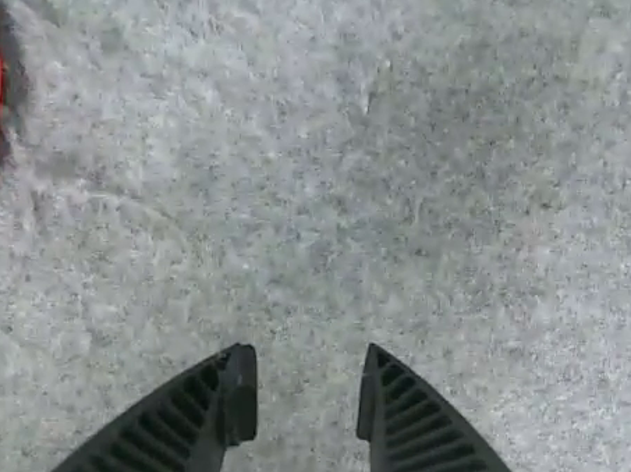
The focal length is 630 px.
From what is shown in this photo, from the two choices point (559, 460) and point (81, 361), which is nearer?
point (81, 361)

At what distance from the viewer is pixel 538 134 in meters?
0.254

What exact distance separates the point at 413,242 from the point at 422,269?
12 millimetres

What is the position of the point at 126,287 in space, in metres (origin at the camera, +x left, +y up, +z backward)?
(0.072, -0.020, -0.235)

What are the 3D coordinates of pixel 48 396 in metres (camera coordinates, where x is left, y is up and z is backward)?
(0.102, -0.061, -0.235)

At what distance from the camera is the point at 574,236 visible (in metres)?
0.262

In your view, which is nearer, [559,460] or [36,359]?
[36,359]

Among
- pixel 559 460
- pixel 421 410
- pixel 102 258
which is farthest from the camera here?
pixel 559 460

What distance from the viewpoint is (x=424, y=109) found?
246mm

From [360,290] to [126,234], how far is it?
93mm

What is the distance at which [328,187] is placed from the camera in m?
0.243

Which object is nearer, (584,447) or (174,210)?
(174,210)

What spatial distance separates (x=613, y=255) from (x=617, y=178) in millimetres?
32

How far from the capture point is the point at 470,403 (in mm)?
263

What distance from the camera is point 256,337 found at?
0.245 metres

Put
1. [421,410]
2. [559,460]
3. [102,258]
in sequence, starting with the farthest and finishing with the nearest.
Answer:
[559,460]
[102,258]
[421,410]

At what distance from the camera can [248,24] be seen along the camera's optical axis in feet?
0.761

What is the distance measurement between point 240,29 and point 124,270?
0.324 ft

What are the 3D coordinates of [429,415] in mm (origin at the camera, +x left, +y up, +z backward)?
(-20, -31, -109)

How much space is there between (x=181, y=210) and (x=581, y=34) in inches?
6.67

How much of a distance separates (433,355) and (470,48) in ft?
0.401

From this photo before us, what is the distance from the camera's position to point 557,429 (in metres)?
0.271

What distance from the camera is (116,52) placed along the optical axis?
22.6 centimetres
